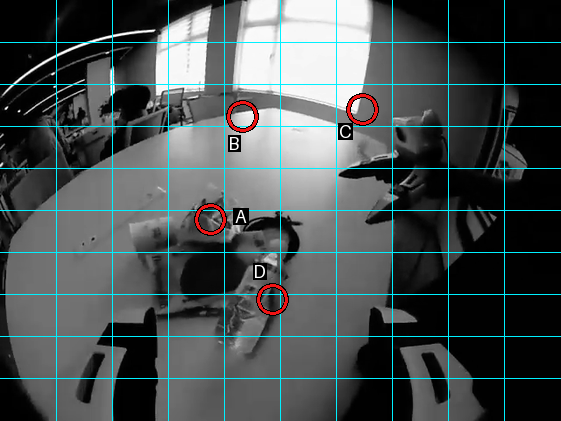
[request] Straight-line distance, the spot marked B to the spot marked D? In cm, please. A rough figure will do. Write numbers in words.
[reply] one hundred twenty-two centimetres
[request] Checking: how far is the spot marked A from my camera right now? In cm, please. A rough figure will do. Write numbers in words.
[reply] thirty centimetres
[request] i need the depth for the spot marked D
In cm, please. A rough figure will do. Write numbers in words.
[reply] twenty-four centimetres
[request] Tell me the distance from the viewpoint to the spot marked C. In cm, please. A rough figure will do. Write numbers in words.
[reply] one hundred fifty-five centimetres
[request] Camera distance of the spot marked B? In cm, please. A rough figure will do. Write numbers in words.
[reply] one hundred eleven centimetres
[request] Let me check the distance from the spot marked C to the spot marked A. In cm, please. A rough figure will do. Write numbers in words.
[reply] two hundred three centimetres
